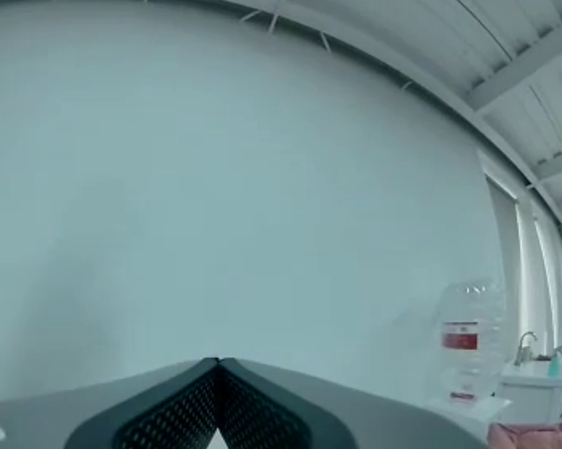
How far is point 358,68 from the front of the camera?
1.457 m

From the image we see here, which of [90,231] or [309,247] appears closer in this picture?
[90,231]

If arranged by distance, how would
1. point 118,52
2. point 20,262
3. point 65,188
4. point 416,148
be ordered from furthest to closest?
point 416,148 → point 118,52 → point 65,188 → point 20,262

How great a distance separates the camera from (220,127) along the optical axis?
89.3 centimetres

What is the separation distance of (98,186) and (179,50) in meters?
0.775

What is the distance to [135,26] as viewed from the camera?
2.965 feet

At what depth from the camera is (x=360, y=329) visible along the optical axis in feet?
2.885

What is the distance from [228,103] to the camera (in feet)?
3.106

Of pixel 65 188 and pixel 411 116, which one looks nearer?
pixel 65 188

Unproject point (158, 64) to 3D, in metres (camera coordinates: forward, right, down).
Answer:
(0.877, -0.501, -0.717)

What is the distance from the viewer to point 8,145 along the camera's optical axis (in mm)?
527

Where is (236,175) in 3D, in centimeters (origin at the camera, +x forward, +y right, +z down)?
(85.5, -15.4, -17.8)

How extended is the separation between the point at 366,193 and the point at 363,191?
0.75 inches

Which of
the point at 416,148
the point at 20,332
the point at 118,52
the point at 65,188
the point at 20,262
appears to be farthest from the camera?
the point at 416,148

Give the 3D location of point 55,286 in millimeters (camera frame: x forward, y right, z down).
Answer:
(499, -645, 174)

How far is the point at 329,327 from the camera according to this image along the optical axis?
0.827 meters

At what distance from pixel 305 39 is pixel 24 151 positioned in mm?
1587

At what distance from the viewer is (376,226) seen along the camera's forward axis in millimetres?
1060

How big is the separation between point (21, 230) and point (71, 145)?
1.126 feet

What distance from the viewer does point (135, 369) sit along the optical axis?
0.528m

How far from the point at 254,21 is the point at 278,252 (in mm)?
1347

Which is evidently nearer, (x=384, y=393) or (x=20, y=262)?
(x=20, y=262)

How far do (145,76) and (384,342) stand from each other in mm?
1470
